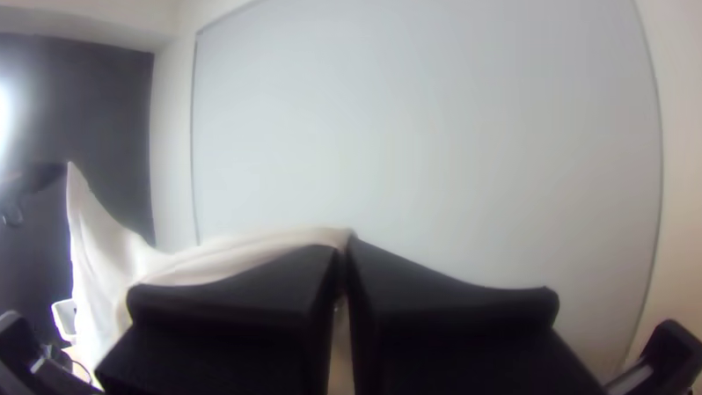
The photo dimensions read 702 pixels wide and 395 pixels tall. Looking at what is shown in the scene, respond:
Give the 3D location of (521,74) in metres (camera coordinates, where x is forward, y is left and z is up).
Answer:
(0.677, -0.467, 0.322)

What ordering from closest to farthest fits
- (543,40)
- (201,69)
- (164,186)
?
(543,40), (201,69), (164,186)

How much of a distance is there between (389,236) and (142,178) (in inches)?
65.63

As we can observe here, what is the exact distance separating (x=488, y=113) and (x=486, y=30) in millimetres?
249

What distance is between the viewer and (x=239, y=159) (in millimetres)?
1196

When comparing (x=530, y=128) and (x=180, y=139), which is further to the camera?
(x=180, y=139)

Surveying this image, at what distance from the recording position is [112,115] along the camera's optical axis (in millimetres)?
1384

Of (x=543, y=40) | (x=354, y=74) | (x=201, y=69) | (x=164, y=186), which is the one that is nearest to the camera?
(x=543, y=40)

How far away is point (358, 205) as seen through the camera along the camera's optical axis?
945 millimetres

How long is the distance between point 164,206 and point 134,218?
0.895ft

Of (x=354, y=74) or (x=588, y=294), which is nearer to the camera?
(x=588, y=294)

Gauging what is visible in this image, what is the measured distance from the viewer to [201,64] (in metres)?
1.300

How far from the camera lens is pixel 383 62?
859 millimetres

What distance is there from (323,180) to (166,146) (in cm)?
114.9

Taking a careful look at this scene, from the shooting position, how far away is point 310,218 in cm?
103.6

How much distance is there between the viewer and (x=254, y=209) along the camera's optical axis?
117.3 cm

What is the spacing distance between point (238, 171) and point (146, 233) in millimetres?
1070

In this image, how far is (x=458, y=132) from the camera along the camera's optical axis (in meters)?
0.781

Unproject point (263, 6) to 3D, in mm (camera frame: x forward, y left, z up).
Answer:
(1072, 378, 813)

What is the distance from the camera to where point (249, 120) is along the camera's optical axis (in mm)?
1149

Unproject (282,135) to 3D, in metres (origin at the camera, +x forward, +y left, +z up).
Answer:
(1.067, 0.249, 0.226)

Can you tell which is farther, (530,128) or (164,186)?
(164,186)

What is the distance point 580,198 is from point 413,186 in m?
0.487
